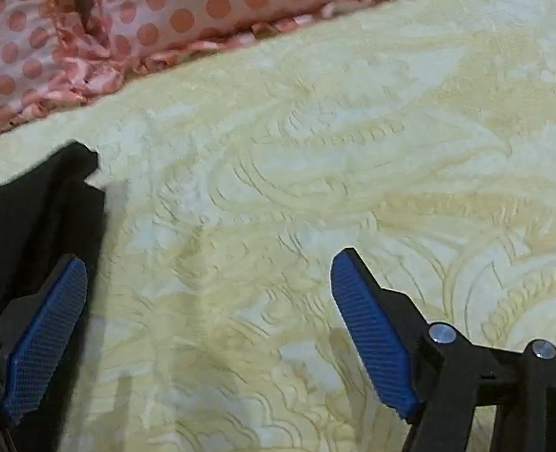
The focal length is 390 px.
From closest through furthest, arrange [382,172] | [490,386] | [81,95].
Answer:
[490,386] < [382,172] < [81,95]

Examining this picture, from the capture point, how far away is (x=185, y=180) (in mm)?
230

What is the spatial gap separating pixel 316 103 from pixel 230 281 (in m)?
0.145

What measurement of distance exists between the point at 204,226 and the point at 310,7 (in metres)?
0.308

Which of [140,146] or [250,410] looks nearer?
[250,410]

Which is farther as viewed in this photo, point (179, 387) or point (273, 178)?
point (273, 178)

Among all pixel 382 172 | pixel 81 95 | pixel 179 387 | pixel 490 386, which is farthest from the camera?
pixel 81 95

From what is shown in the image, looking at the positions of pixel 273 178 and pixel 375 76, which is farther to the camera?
pixel 375 76

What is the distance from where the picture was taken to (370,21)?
0.339 meters

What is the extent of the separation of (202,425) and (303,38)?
1.120 ft

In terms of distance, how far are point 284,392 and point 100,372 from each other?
7.9 centimetres

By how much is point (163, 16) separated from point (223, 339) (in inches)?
14.54

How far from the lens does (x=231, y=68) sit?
340 millimetres

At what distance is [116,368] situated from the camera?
14.5 centimetres

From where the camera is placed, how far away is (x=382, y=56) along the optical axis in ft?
0.917

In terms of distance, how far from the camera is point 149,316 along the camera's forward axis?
16.1cm

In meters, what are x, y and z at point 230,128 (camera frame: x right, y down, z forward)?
(-0.032, -0.067, 0.260)

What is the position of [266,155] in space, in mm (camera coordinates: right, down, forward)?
(-7, -41, 227)

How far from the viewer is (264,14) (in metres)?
0.379

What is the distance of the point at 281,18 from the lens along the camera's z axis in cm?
38.5

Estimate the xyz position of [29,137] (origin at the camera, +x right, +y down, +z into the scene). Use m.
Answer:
(-0.281, -0.094, 0.369)

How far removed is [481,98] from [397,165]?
0.274 feet

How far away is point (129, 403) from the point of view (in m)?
0.132
